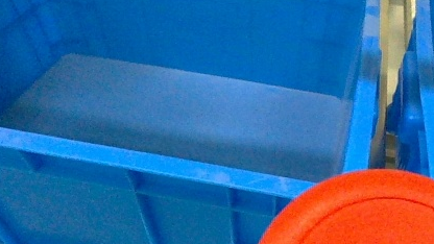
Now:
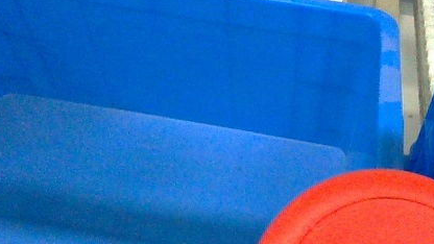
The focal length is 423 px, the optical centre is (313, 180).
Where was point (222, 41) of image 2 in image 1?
[245, 6]
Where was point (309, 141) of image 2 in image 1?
[312, 91]
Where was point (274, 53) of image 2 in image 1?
[285, 15]
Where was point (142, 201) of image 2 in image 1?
[181, 132]
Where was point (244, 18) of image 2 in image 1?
out of view
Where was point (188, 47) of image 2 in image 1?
[218, 11]
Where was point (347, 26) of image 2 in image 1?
out of view
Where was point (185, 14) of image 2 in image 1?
out of view
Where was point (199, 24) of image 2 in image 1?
out of view
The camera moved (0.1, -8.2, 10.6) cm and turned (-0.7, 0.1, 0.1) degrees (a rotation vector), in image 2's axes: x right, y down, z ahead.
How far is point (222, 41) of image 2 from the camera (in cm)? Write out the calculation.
In image 1: (245, 6)
Lens distortion: small
Corrected for the turn = (245, 6) rotated by (0.7, -0.1, -0.1) degrees = (244, 0)
Disparity in y = 0 - 41 = -41 px
Pixels from centre = 0 - 180 = -180 px
Depth = (focal length * move down - pixels from centre * move ahead) / disparity = (423 * (-8.2) - (-180) * 10.6) / (-41) = (-3468.6 - (-1908)) / (-41) = -1560.6 / (-41) = 38.1 cm
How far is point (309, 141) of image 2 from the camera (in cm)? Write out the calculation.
In image 1: (312, 91)
Lens distortion: small
Corrected for the turn = (312, 91) rotated by (0.7, -0.1, -0.1) degrees = (311, 86)
Disparity in y = 86 - 141 = -55 px
Pixels from centre = 86 - 180 = -94 px
Depth = (focal length * move down - pixels from centre * move ahead) / disparity = (423 * (-8.2) - (-94) * 10.6) / (-55) = (-3468.6 - (-996.4)) / (-55) = -2472.2 / (-55) = 44.9 cm
